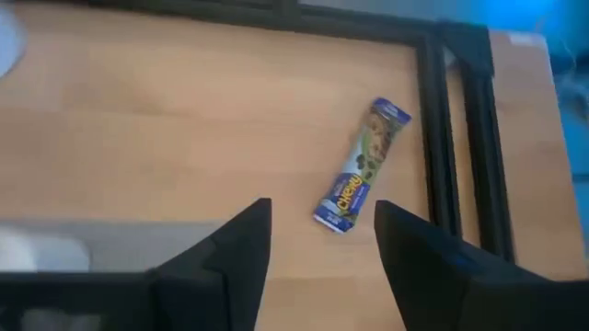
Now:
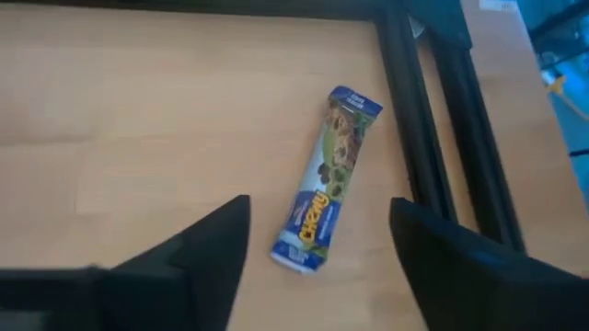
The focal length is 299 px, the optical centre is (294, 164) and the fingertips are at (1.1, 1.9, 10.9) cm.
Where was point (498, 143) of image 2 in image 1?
[504, 162]
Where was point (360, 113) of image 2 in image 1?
[393, 120]
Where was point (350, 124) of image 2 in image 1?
[384, 128]
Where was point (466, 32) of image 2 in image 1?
[490, 63]
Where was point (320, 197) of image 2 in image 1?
[355, 178]
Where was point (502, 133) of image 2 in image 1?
[509, 151]
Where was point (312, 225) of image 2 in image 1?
[347, 198]
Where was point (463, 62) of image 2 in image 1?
[484, 88]
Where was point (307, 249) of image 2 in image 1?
[341, 215]
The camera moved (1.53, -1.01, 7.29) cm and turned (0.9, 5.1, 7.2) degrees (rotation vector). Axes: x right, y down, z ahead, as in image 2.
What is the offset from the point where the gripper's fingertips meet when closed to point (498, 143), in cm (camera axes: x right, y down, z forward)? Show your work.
In image 1: (504, 162)
Lens distortion: small
Without the rotation = (504, 162) rotated by (-0.9, -5.1, -7.2) degrees = (465, 143)
Shift in x = 465 - 498 = -33 px
Pixels from centre = 465 - 294 = 171 px
Depth = (focal length · move right - pixels from centre · move ahead) / shift = (299 · 1.53 - 171 · 7.29) / (-33) = (457.47 - 1246.59) / (-33) = -789.12 / (-33) = 23.9 cm
Right of the camera ≈ 16.5 cm
Down from the camera ≈ -1.7 cm
From the fingertips = (right, down, depth) - fingertips = (16.5, -1.7, 23.9) - (1.1, 1.9, 10.9) = (15.4, -3.6, 13.0) cm
If I closed now, would that point be between the fingertips? no
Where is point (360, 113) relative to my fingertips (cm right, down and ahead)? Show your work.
In image 1: (393, 120)
Lens distortion: small
Without the rotation = (393, 120) rotated by (-0.9, -5.1, -7.2) degrees = (358, 116)
Shift in y = 116 - 113 = 3 px, too small to triangulate
Estimated depth ≈ 22.1 cm
Right of the camera = (x - centre x) · depth / focal length = (360 - 294) · 22.1 / 299 = 4.9 cm
Down from the camera = (y - centre y) · depth / focal length = (113 - 164) · 22.1 / 299 = -3.8 cm
From the fingertips = (right, down, depth) - fingertips = (4.9, -3.8, 22.1) - (1.1, 1.9, 10.9) = (3.8, -5.7, 11.2) cm
If I closed now, would that point be between the fingertips? no
